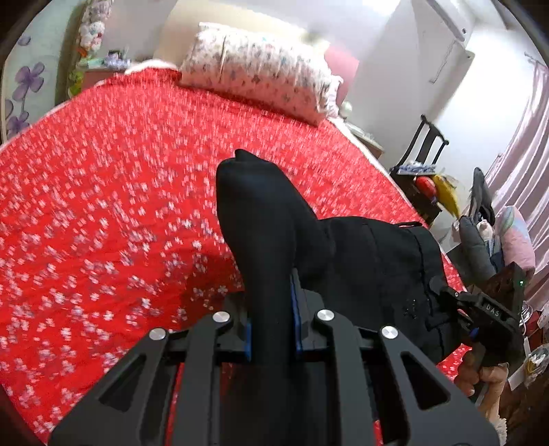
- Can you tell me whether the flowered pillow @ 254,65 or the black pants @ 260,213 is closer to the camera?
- the black pants
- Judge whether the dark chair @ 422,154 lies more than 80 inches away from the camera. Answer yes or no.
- no
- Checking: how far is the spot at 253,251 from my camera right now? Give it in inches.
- approx. 4.7 inches
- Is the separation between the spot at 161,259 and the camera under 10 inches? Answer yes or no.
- yes
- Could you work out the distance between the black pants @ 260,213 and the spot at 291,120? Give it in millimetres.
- approx. 798 millimetres
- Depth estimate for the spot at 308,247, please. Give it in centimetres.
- approx. 14.8 centimetres
